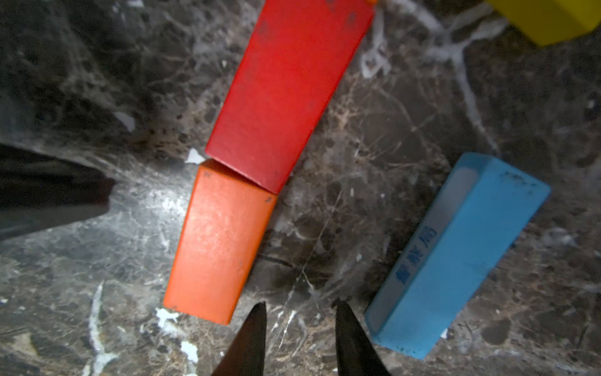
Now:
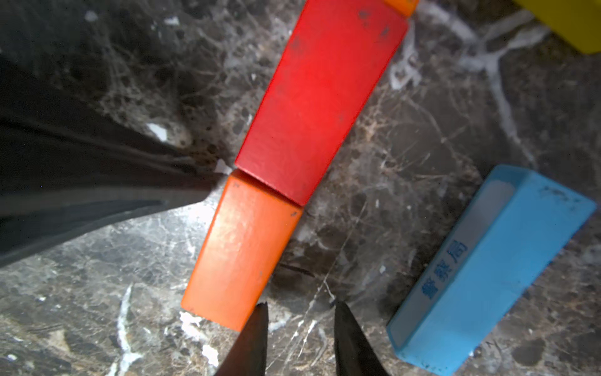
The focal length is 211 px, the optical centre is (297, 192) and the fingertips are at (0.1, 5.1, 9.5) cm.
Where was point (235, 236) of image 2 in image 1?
[211, 228]
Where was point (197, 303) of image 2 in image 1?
[178, 299]
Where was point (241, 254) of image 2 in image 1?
[219, 247]
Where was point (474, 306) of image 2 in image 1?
[443, 289]
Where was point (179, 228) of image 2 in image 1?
[152, 222]
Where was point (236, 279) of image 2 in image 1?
[216, 272]
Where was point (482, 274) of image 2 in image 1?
[450, 257]
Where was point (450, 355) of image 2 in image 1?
[422, 337]
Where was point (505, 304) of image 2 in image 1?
[472, 286]
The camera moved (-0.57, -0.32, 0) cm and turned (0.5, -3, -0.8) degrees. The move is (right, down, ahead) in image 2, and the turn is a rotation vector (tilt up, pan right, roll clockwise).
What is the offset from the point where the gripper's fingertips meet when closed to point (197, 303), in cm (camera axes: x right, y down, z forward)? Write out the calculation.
In image 1: (178, 299)
Lens distortion: small
With the camera's turn undone = (178, 299) rotated by (-0.5, 3, 0.8) degrees = (190, 297)
Parallax in x = 190 - 197 = -7 px, too small to triangulate
Estimated depth ≈ 8.9 cm
Right of the camera ≈ -4.3 cm
Down from the camera ≈ 4.4 cm
From the fingertips = (right, down, depth) - fingertips = (-4.3, 4.4, 8.9) - (0.1, 5.1, 9.5) = (-4.4, -0.7, -0.6) cm
Between the fingers? maybe
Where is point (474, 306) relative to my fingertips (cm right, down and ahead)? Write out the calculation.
In image 1: (443, 289)
Lens distortion: small
With the camera's turn undone = (443, 289) rotated by (-0.5, 3, 0.8) degrees = (459, 297)
Parallax in x = 459 - 474 = -15 px
Pixels from centre = 459 - 297 = 162 px
Depth = (focal length × move right - pixels from centre × move ahead) / parallax = (211 × (-0.57) - 162 × 0) / (-15) = (-120.27 - 0) / (-15) = -120.27 / (-15) = 8.0 cm
Right of the camera ≈ 6.7 cm
Down from the camera ≈ 4.0 cm
From the fingertips = (right, down, depth) - fingertips = (6.7, 4.0, 8.0) - (0.1, 5.1, 9.5) = (6.6, -1.1, -1.5) cm
Between the fingers? no
